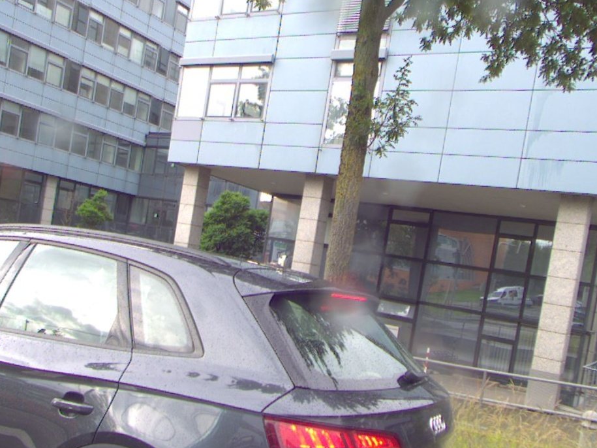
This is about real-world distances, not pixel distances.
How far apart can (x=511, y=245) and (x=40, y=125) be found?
26.3 m

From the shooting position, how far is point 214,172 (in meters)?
24.0

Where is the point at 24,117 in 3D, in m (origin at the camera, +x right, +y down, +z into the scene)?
(-17.20, -6.42, 39.87)

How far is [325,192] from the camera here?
67.7 ft

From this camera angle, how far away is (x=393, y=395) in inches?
129

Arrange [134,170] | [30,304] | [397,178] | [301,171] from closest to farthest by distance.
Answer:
1. [30,304]
2. [397,178]
3. [301,171]
4. [134,170]

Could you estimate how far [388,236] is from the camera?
83.4ft

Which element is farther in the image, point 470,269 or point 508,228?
point 508,228

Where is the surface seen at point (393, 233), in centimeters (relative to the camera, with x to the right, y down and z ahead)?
(372, 39, 2589)

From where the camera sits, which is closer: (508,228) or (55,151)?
(508,228)

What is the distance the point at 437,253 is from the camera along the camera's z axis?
961 inches

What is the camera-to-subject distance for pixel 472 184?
1766 cm

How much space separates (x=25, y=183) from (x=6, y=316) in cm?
3703

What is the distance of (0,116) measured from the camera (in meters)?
34.5

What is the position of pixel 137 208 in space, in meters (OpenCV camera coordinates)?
(-11.33, -1.04, 44.87)

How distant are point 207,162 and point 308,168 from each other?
3976 millimetres

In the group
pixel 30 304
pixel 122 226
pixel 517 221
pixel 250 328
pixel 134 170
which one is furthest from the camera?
pixel 134 170

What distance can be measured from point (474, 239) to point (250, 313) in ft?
73.3

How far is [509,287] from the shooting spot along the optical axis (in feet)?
75.5

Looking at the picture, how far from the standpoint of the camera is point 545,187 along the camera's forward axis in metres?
16.8

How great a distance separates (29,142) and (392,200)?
22740 mm

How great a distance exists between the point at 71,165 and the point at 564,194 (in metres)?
30.2

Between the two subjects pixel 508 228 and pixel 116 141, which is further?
pixel 116 141
